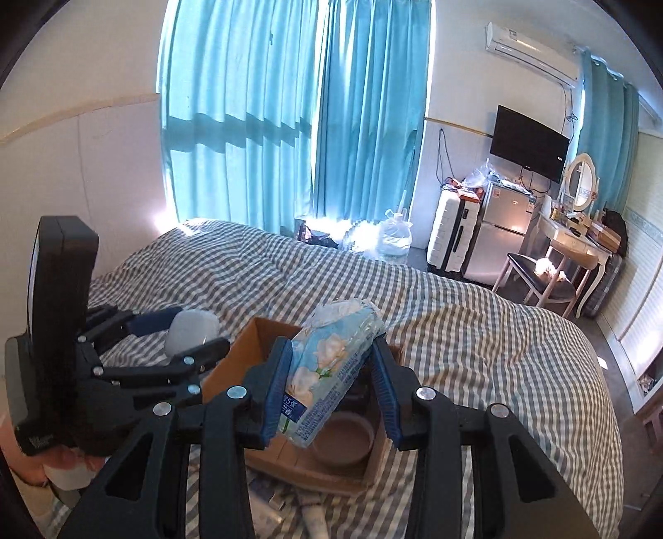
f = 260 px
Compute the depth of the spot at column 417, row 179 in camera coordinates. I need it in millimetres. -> around 2004 millimetres
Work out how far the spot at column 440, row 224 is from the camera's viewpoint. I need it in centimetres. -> around 172.9 centimetres
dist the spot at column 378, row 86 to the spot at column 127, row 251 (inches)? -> around 85.8 inches
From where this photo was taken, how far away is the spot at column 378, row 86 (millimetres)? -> around 1721 millimetres
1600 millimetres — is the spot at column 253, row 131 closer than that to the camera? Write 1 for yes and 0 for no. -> 1
